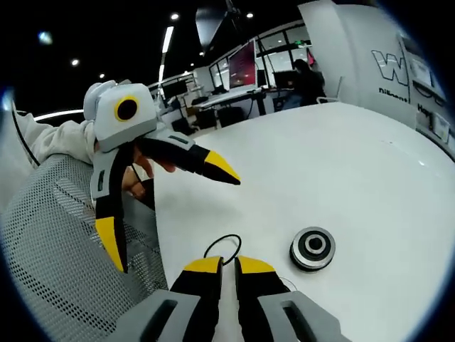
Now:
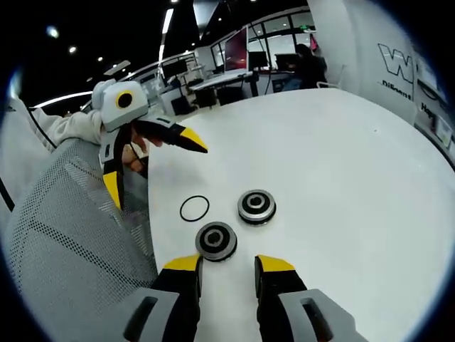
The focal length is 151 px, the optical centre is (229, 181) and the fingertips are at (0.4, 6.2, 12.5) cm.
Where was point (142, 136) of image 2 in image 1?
[148, 157]
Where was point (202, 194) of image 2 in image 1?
[231, 230]
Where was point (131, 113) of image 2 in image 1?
[134, 128]
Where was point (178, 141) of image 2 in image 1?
[199, 168]
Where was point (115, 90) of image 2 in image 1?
[115, 94]
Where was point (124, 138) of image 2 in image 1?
[124, 160]
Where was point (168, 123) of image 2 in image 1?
[186, 144]
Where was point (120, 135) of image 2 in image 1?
[119, 157]
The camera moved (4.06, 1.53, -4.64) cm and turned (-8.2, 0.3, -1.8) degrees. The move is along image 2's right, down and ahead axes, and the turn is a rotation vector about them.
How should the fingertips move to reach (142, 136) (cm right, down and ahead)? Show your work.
Match in image 1: (148, 157)
Lens distortion: too large to triangulate
Depth by eye ≈ 22.5 cm
Right of the camera ≈ -15.3 cm
Down from the camera ≈ -7.9 cm
Offset = (right, down, depth) - fingertips = (-15.3, -7.9, 22.5) - (0.4, 6.2, 12.5) = (-15.7, -14.1, 10.0) cm
Would the fingertips close on that exact spot? no
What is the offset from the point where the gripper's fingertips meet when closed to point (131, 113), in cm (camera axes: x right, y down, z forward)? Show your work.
Match in image 1: (134, 128)
Lens distortion: too large to triangulate
Depth by eye ≈ 17.3 cm
Right of the camera ≈ -14.7 cm
Down from the camera ≈ -10.1 cm
Offset = (right, down, depth) - fingertips = (-14.7, -10.1, 17.3) - (0.4, 6.2, 12.5) = (-15.1, -16.3, 4.8) cm
Would the fingertips close on that exact spot? no
